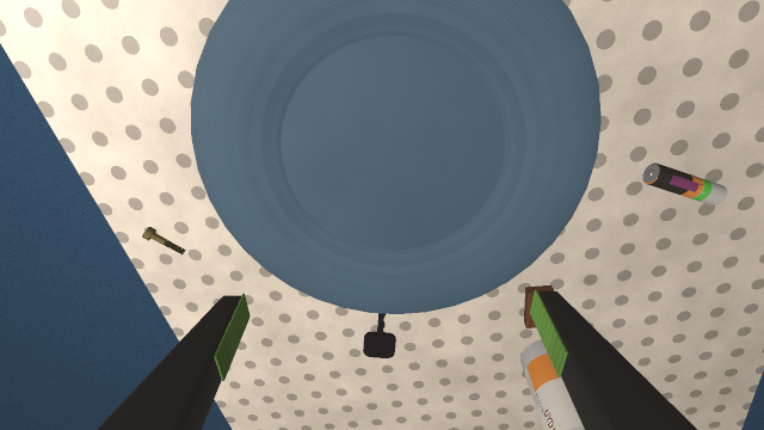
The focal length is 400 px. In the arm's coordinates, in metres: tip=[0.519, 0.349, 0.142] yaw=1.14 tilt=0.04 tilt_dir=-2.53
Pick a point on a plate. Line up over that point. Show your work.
Plate: at (395, 142)
Spot straight below the gripper: (393, 150)
Error right in the picture ≈ 0.001 m
Error up in the picture ≈ 0.005 m
Picture right, in the arm's axes = (cos(yaw), sin(yaw)) = (cos(1.14), sin(1.14)) = (0.418, 0.909)
Picture up, in the arm's axes = (-sin(yaw), cos(yaw)) = (-0.909, 0.418)
Move = error right · picture right + error up · picture up = 0.001 · (0.418, 0.909) + 0.005 · (-0.909, 0.418) = (-0.004, 0.003) m
Target = tip + move = (0.519, 0.349) + (-0.004, 0.003) = (0.515, 0.352) m
Distance to move = √((-0.004)² + 0.003²) = 0.005 m
Lined up before the move (within 0.02 m)? 0.005 < 0.02, so yes
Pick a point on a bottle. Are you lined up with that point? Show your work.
Bottle: at (548, 391)
Spot straight below the gripper: (393, 150)
Error right in the picture ≈ 0.116 m
Error up in the picture ≈ -0.178 m
Picture right, in the arm's axes = (cos(yaw), sin(yaw)) = (cos(1.14), sin(1.14)) = (0.418, 0.909)
Picture up, in the arm's axes = (-sin(yaw), cos(yaw)) = (-0.909, 0.418)
Move = error right · picture right + error up · picture up = 0.116 · (0.418, 0.909) + (-0.178) · (-0.909, 0.418) = (0.210, 0.031) m
Target = tip + move = (0.519, 0.349) + (0.210, 0.031) = (0.729, 0.380) m
Distance to move = √(0.210² + 0.031²) = 0.212 m
Lined up (within 0.02 m)? 0.212 ≥ 0.02, so no
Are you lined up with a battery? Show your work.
Battery: at (684, 184)
Spot straight below the gripper: (393, 150)
Error right in the picture ≈ 0.185 m
Error up in the picture ≈ -0.021 m
Picture right, in the arm's axes = (cos(yaw), sin(yaw)) = (cos(1.14), sin(1.14)) = (0.418, 0.909)
Picture up, in the arm's axes = (-sin(yaw), cos(yaw)) = (-0.909, 0.418)
Move = error right · picture right + error up · picture up = 0.185 · (0.418, 0.909) + (-0.021) · (-0.909, 0.418) = (0.096, 0.159) m
Target = tip + move = (0.519, 0.349) + (0.096, 0.159) = (0.615, 0.508) m
Distance to move = √(0.096² + 0.159²) = 0.186 m
Lined up (within 0.02 m)? 0.186 ≥ 0.02, so no
